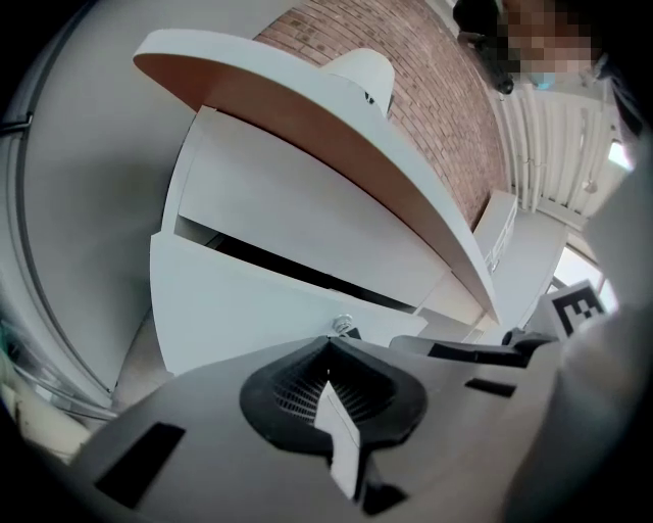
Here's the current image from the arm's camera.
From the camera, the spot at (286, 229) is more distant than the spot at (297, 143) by 3 centimeters.
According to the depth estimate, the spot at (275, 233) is 11 centimeters from the camera.
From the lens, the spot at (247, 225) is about 11 centimeters away.
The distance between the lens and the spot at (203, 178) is 8 centimeters.
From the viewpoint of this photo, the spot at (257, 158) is 9 centimeters away.
